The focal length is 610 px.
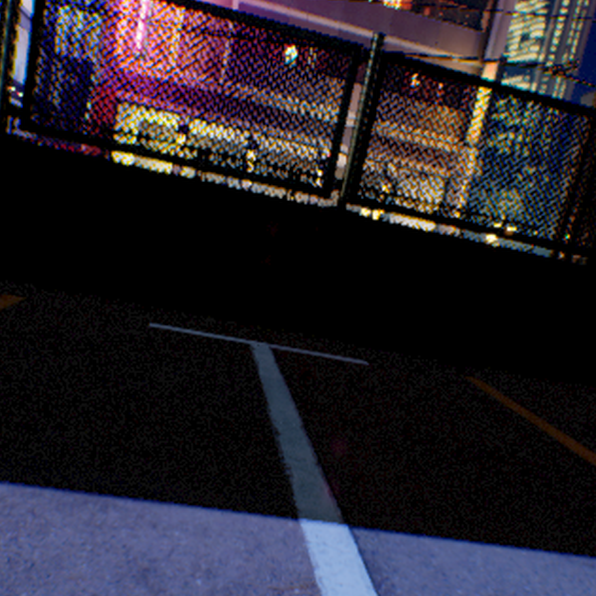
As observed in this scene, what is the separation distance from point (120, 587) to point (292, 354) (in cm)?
256

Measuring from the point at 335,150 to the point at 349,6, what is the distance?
22365mm

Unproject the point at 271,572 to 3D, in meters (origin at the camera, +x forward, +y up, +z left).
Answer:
(1.33, -0.63, 0.06)

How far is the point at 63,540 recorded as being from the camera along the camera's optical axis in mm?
1290

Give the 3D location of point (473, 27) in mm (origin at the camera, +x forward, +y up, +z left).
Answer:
(27171, 11559, -7624)

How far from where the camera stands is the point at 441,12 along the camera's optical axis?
26861mm

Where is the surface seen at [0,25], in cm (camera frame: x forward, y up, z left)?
(441, 189, 209)

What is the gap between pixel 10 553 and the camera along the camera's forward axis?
3.96 ft

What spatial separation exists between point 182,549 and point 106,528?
185mm

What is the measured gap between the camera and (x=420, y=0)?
26.5 meters

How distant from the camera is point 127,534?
1.36 meters

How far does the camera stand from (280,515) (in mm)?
1609

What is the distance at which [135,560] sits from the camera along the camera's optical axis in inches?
49.9

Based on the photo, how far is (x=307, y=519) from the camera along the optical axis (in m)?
1.62

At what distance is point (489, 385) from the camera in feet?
13.3
